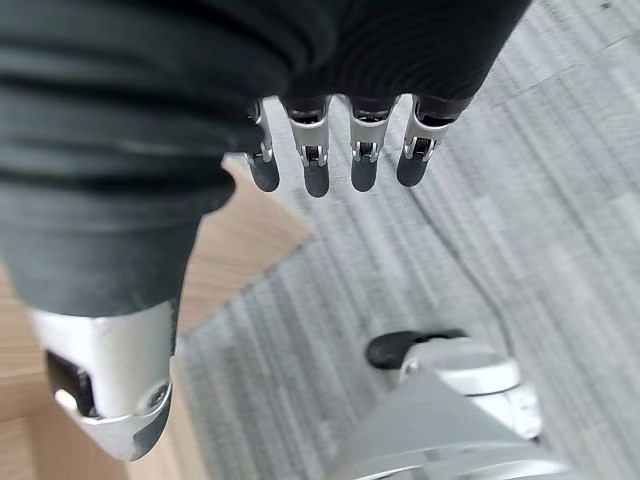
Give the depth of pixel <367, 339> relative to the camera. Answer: Maybe 60.7 centimetres.
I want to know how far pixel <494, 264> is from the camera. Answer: Roughly 57.6 centimetres.
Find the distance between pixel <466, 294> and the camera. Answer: Somewhere near 57.8 centimetres.
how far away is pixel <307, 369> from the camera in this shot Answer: It's about 62.6 centimetres away.
